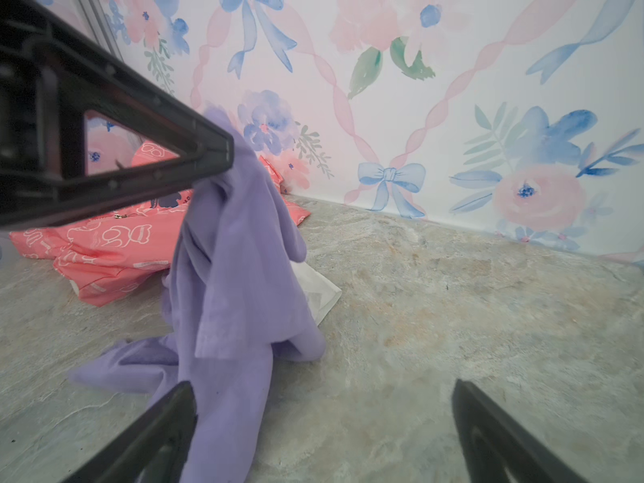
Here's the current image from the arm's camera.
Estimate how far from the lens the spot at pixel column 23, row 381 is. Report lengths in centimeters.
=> 36.1 centimeters
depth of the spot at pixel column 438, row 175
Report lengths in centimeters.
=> 54.4 centimeters
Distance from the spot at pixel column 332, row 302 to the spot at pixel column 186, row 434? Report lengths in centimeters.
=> 35.1 centimeters
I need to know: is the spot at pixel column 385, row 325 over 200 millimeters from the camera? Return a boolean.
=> true
